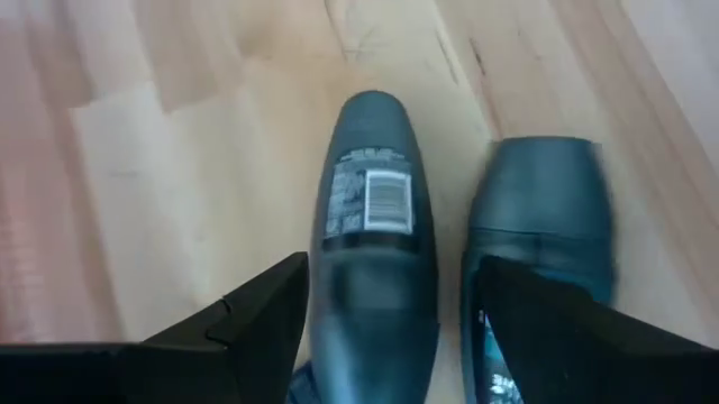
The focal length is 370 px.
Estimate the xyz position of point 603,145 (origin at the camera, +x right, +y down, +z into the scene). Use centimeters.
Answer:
(9.7, -2.4, 14.5)

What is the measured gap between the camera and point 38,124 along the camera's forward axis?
17.2 cm

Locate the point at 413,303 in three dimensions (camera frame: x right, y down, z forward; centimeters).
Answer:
(1.6, 3.0, 11.1)

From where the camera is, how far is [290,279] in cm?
8.6

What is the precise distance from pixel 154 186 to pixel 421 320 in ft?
0.427

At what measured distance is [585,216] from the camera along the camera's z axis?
0.351 ft

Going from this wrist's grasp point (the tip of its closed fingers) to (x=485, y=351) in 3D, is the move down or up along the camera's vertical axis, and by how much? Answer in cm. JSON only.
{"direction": "down", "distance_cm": 2.6}

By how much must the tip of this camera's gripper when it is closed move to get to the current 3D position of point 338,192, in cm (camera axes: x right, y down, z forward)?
(-1.8, -2.3, 1.1)

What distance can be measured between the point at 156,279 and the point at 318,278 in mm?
87

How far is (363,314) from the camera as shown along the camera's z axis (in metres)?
0.108

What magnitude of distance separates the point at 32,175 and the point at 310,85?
13.8cm

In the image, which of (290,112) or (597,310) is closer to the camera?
(597,310)

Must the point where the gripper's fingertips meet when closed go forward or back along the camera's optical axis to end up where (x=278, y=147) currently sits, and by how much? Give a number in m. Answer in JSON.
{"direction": "forward", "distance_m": 0.049}

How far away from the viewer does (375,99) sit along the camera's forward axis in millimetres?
138

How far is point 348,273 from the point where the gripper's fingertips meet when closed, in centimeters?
1.4

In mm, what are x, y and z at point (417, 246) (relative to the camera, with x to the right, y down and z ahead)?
(17, 13, 116)

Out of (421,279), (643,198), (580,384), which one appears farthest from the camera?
(643,198)

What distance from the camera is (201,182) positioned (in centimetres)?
16.0

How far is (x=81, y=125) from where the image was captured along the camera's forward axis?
0.170m

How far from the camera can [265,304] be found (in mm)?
72

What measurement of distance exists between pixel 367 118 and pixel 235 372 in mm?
97

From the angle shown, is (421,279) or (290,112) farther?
(290,112)

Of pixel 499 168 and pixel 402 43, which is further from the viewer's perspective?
pixel 402 43

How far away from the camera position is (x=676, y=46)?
0.146m

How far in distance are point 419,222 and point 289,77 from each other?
0.300 feet

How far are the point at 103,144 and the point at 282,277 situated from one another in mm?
138

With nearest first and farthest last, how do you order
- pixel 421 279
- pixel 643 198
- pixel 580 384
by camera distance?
pixel 580 384, pixel 421 279, pixel 643 198
